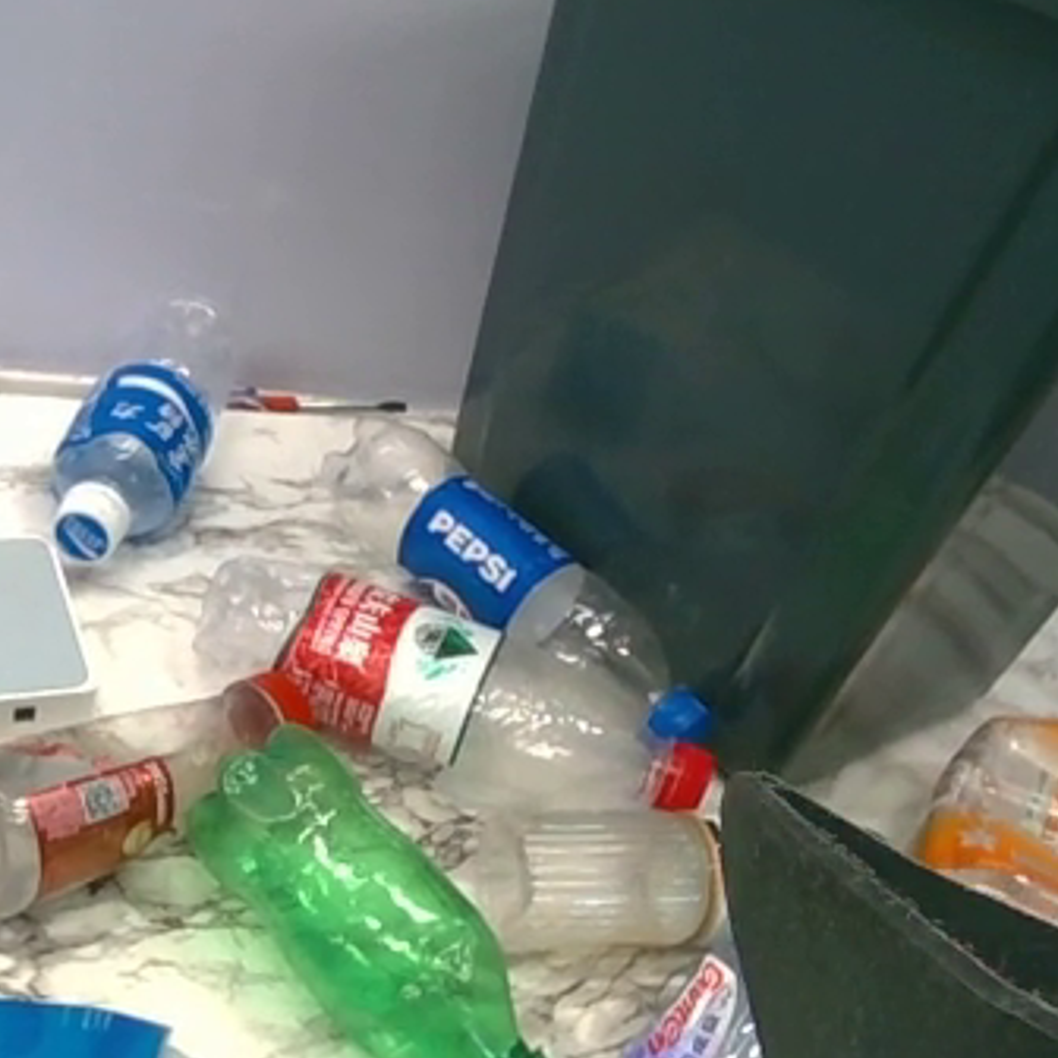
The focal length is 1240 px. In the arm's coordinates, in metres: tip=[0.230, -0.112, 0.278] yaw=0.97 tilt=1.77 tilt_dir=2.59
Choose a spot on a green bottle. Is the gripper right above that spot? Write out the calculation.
Green bottle: at (385, 943)
Spot straight below the gripper: below the image
Offset right in the image: about 0.052 m
Offset up in the image: about 0.151 m
Image right, in the arm's axes = (cos(yaw), sin(yaw)) = (cos(0.97), sin(0.97)) = (0.565, 0.825)
Image up, in the arm's axes = (-sin(yaw), cos(yaw)) = (-0.825, 0.565)
Move = offset right * image right + offset up * image up = 0.052 * (0.565, 0.825) + 0.151 * (-0.825, 0.565) = (-0.095, 0.128) m
Target = tip + move = (0.230, -0.112) + (-0.095, 0.128) = (0.135, 0.016) m
Distance to move = sqrt((-0.095)^2 + 0.128^2) = 0.159 m
Lined up (within 0.02 m)? 0.159 >= 0.02, so no
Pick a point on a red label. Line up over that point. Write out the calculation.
Red label: at (92, 820)
Spot straight below the gripper: below the image
Offset right in the image: about -0.049 m
Offset up in the image: about 0.180 m
Image right, in the arm's axes = (cos(yaw), sin(yaw)) = (cos(0.97), sin(0.97)) = (0.565, 0.825)
Image up, in the arm's axes = (-sin(yaw), cos(yaw)) = (-0.825, 0.565)
Move = offset right * image right + offset up * image up = -0.049 * (0.565, 0.825) + 0.180 * (-0.825, 0.565) = (-0.176, 0.061) m
Target = tip + move = (0.230, -0.112) + (-0.176, 0.061) = (0.054, -0.051) m
Distance to move = sqrt((-0.176)^2 + 0.061^2) = 0.186 m
Lined up to begin with (within 0.02 m)? 0.186 >= 0.02, so no
